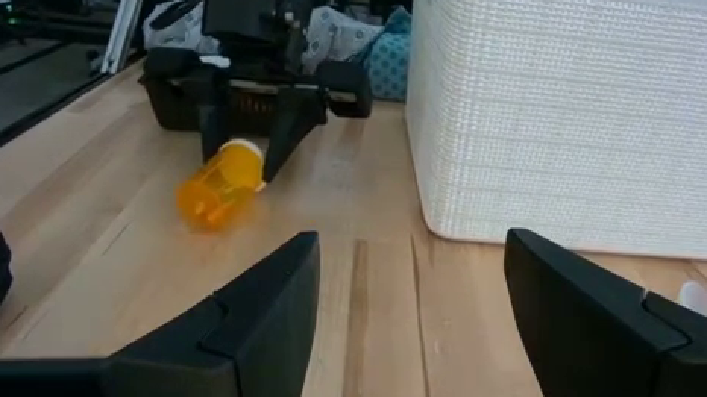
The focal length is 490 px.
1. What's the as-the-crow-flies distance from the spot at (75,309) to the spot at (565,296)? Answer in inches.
11.7 in
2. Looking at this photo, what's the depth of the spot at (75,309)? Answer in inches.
11.7 in
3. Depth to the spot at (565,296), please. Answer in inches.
3.1 in
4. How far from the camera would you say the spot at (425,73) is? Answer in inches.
15.8 in
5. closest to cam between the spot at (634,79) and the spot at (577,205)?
the spot at (634,79)
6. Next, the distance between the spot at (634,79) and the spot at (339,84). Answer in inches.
8.1 in
